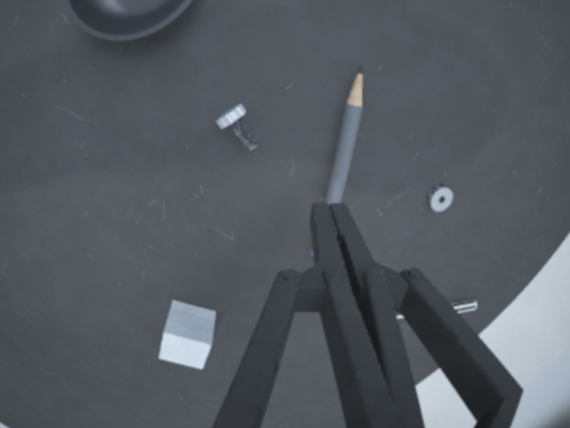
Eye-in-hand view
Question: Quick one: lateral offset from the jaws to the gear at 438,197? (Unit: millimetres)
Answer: right: 101

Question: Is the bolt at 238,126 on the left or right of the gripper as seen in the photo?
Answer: left

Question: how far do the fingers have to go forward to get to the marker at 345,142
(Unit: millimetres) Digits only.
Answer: 58

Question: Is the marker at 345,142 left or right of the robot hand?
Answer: right

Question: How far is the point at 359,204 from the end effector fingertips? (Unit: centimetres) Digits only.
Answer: 8.4

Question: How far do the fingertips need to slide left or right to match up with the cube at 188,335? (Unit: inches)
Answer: left: 3.6

